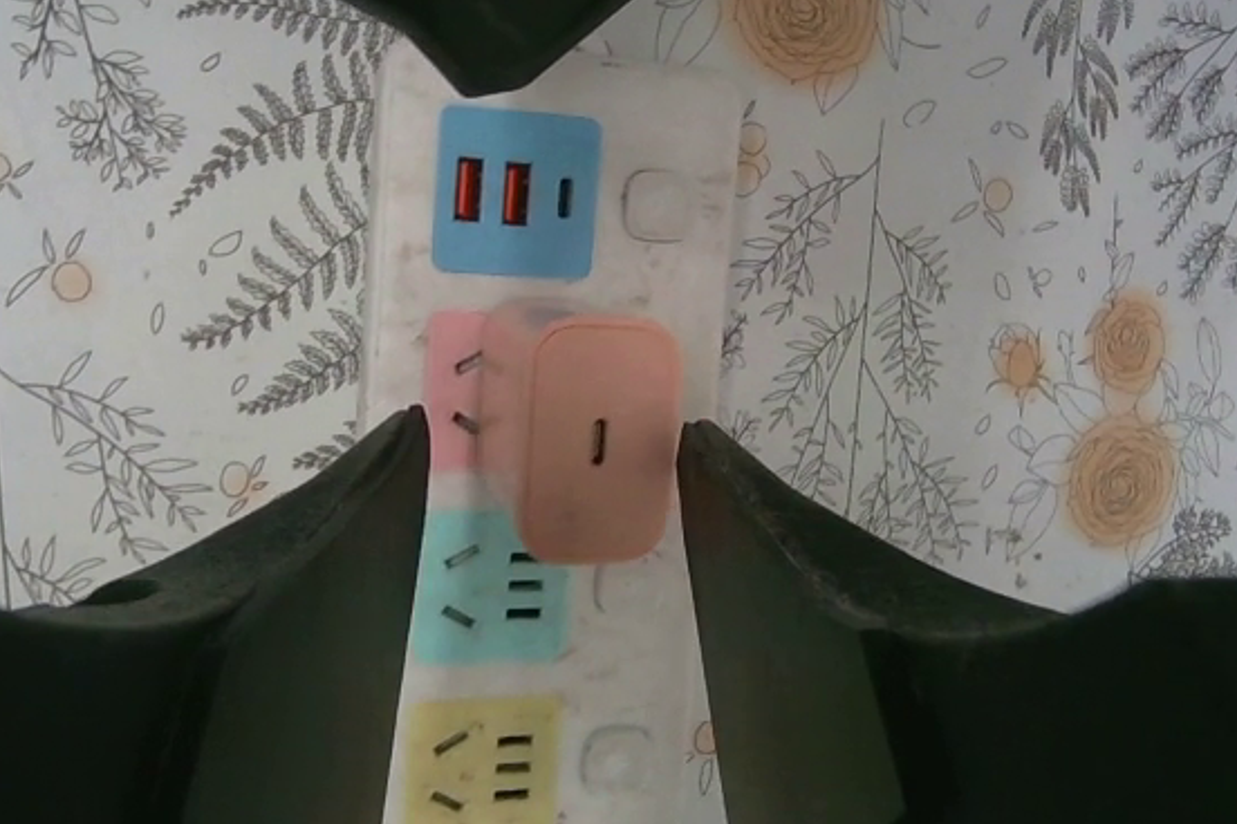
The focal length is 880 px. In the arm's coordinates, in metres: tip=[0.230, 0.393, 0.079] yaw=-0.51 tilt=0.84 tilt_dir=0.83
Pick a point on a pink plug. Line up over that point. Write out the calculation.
Pink plug: pixel (603, 439)
Going straight down, the gripper lands at: (552, 436)
Offset right in the image: about 0.008 m
Offset up in the image: about 0.000 m
Image right, in the arm's axes = (cos(yaw), sin(yaw)) = (cos(-0.51), sin(-0.51)) = (0.873, -0.488)
Image up, in the arm's axes = (-sin(yaw), cos(yaw)) = (0.488, 0.873)
Move = offset right * image right + offset up * image up = 0.008 * (0.873, -0.488) + 0.000 * (0.488, 0.873) = (0.007, -0.004) m
Goal = tip + move = (0.230, 0.393) + (0.007, -0.004) = (0.237, 0.389) m
Length of the move = sqrt(0.007^2 + (-0.004)^2) = 0.008 m
Lined up before the move (within 0.02 m)? 0.008 < 0.02, so yes
